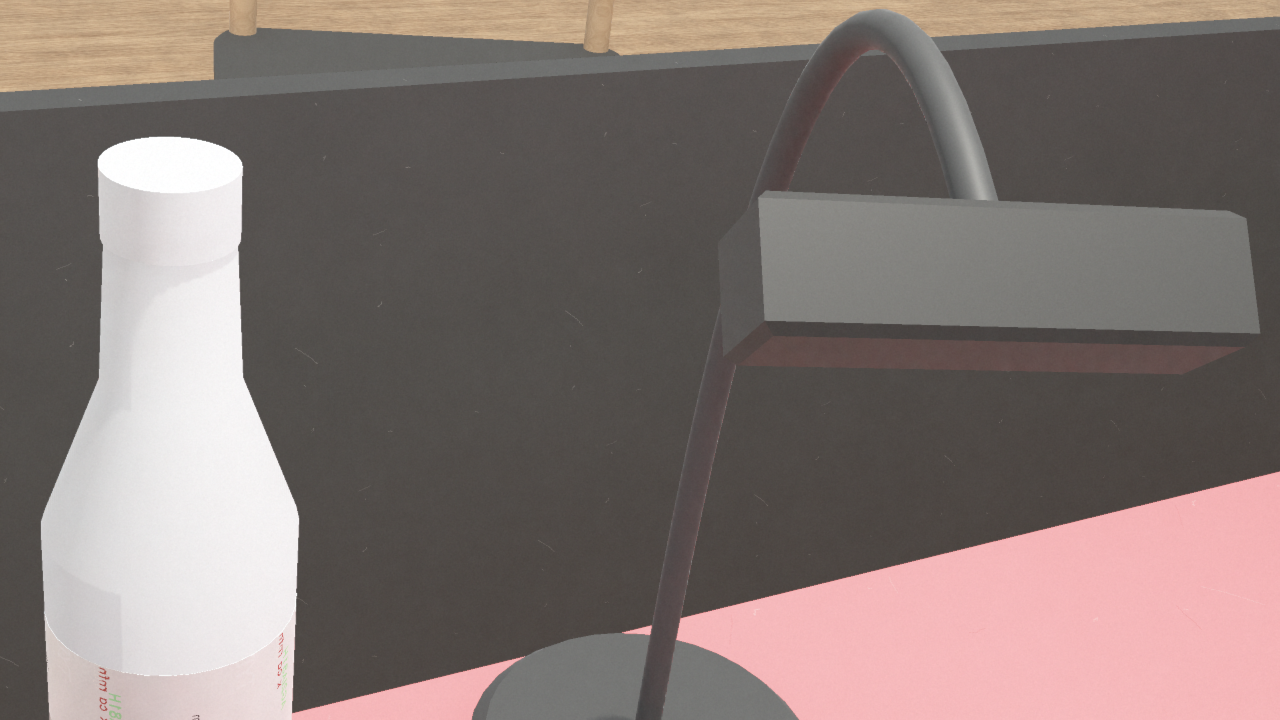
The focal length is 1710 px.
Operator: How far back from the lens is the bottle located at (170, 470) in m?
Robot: 0.382 meters
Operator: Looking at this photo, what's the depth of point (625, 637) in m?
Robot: 0.589 meters
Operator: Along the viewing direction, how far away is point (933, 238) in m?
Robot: 0.288 meters
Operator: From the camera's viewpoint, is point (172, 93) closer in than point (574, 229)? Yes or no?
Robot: yes
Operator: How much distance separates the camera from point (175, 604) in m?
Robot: 0.389 meters
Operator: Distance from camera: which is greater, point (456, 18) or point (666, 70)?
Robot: point (456, 18)
